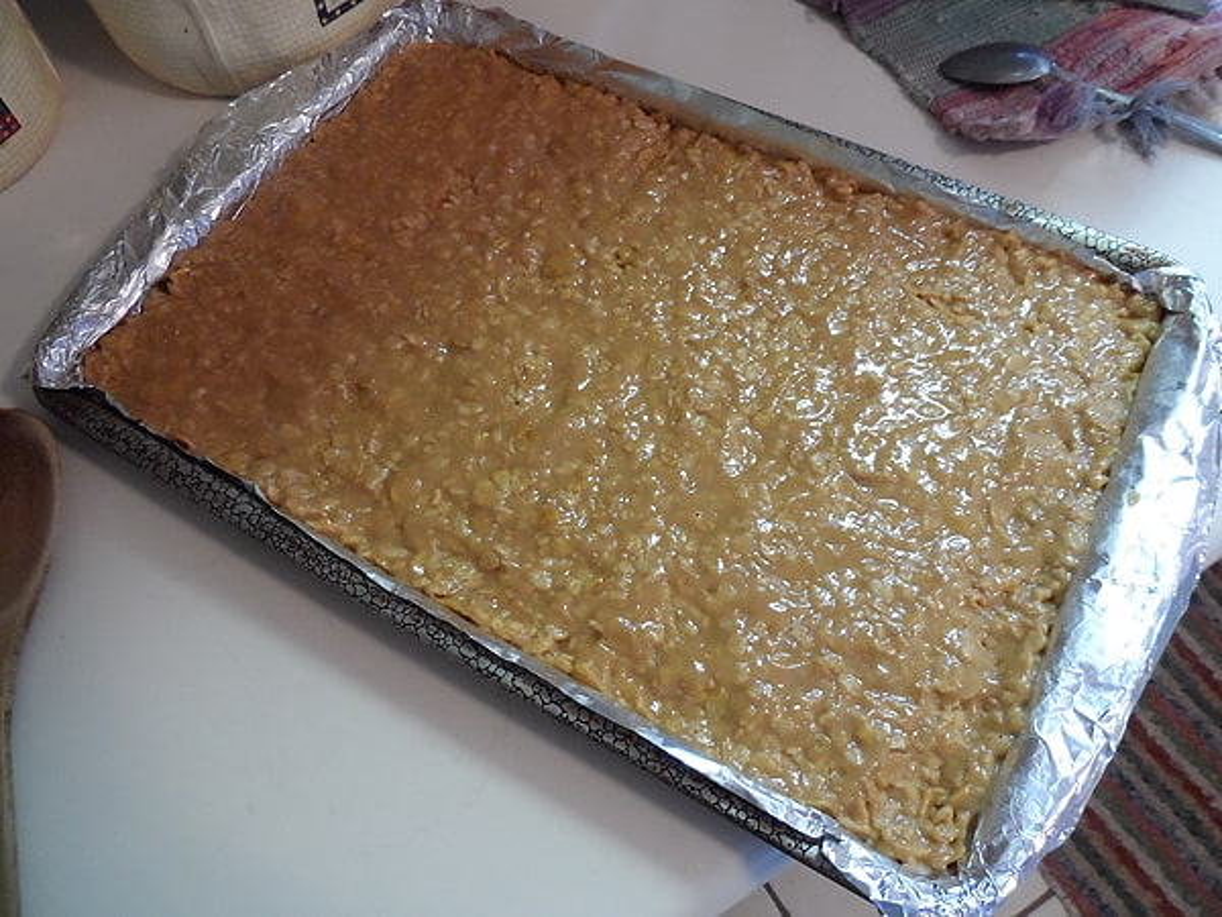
Between the two, the spoon bowl at x=998, y=64 and the peanut butter cereal mixture, which is the larger? Answer in JSON.
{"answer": "peanut butter cereal mixture"}

More than 16 centimetres wide: is that true of the peanut butter cereal mixture? Answer in JSON.
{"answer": true}

How much distance separates the camera from the peanut butter cereal mixture (cm)? Answer in JSON.
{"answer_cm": 65.7}

